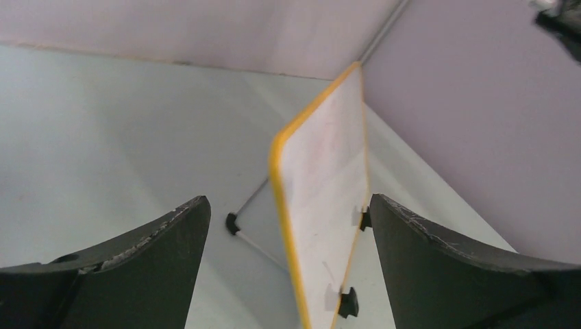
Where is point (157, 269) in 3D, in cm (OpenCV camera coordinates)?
(-4.2, 3.3, 9.2)

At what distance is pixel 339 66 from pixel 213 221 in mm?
673

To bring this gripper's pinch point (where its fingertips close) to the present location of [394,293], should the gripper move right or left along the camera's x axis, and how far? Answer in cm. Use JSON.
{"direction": "right", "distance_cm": 4.1}

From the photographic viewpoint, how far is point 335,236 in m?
0.29

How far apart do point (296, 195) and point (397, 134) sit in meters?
0.73

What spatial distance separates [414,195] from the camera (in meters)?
0.62

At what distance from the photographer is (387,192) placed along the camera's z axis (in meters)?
0.58

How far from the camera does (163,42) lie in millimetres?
472

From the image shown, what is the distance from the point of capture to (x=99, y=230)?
0.858 feet

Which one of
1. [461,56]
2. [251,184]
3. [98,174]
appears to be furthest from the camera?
[461,56]

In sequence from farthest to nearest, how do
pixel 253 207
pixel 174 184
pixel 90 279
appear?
pixel 253 207
pixel 174 184
pixel 90 279

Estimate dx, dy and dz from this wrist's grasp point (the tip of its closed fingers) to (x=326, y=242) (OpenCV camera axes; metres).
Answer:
(0.032, 0.050, 0.115)

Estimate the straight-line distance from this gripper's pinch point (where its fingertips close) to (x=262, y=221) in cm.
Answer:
22.4

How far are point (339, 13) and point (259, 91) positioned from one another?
0.28m

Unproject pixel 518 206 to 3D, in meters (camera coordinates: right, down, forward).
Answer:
(0.551, 0.102, 0.712)

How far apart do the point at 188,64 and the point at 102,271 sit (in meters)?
0.53

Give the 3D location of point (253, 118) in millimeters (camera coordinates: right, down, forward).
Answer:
(-68, -81, 520)

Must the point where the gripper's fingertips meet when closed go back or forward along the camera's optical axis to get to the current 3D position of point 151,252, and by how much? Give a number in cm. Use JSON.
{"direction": "back", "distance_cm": 6.2}

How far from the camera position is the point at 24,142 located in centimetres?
28.3

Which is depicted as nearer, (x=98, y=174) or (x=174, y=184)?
(x=98, y=174)

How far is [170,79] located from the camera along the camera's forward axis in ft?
1.56

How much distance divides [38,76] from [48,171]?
15.1cm

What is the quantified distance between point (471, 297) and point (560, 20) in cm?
23.6

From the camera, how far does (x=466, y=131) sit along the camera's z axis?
0.76 metres

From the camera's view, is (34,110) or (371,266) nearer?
(34,110)

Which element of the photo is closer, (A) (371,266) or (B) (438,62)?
(A) (371,266)

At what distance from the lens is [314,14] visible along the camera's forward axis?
636 mm
